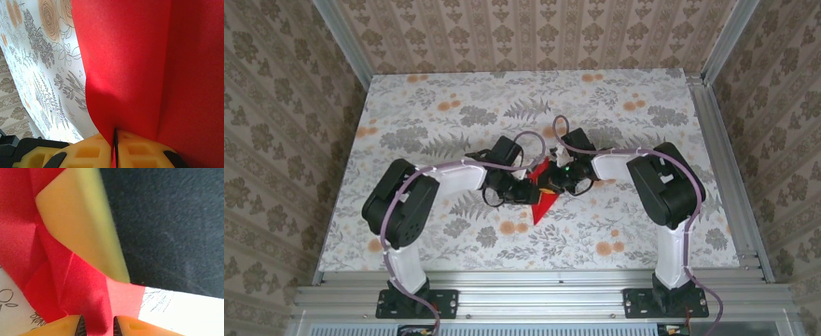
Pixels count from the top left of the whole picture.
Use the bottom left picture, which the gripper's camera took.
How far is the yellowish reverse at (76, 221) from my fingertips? ~52 mm.
